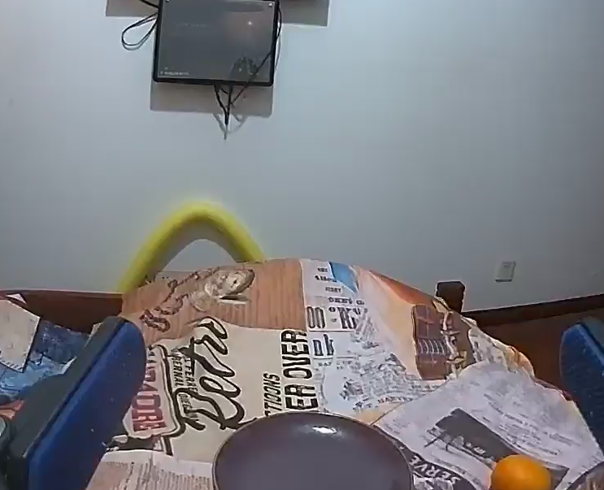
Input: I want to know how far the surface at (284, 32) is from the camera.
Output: 1.581 m
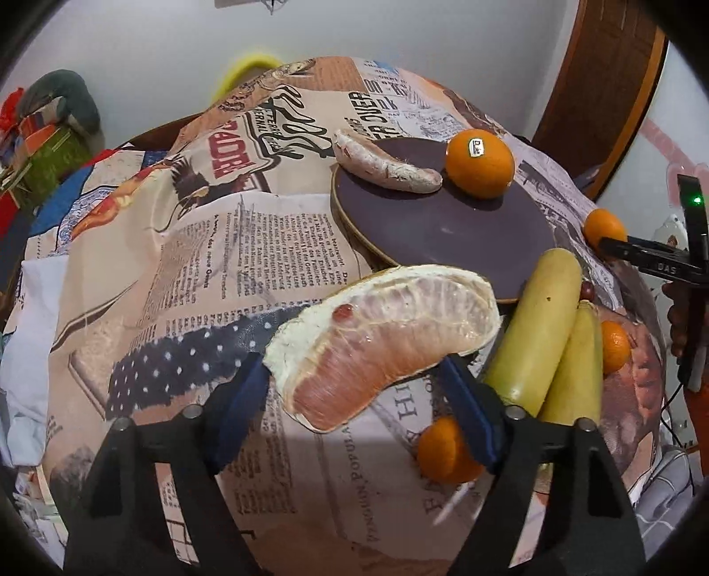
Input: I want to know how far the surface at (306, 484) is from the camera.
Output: 0.090 m
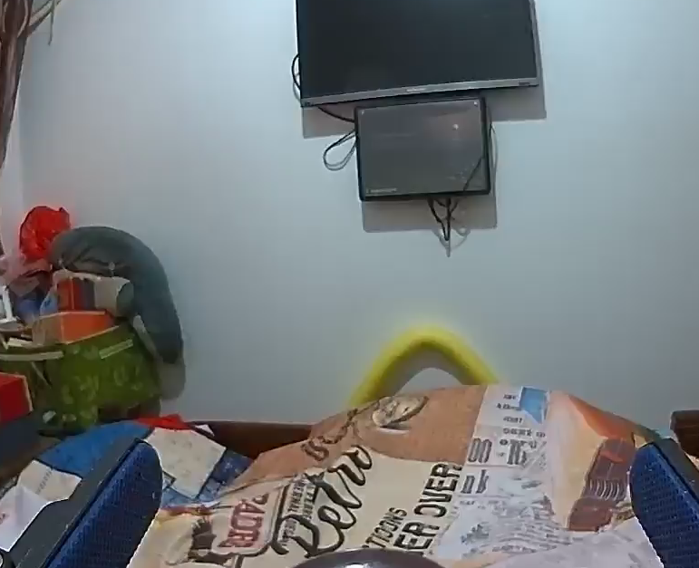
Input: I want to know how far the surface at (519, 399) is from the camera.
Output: 0.903 m
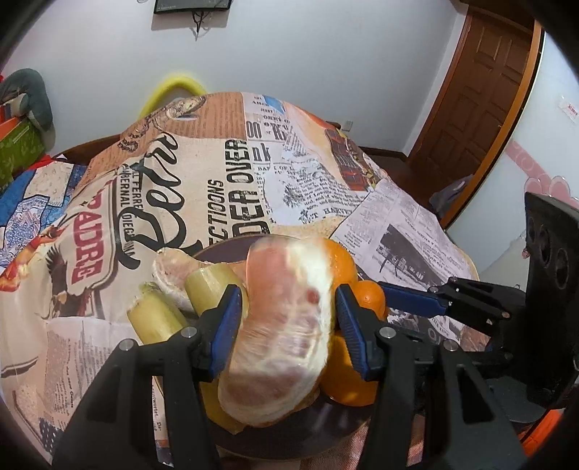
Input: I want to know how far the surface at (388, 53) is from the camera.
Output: 1.145 m
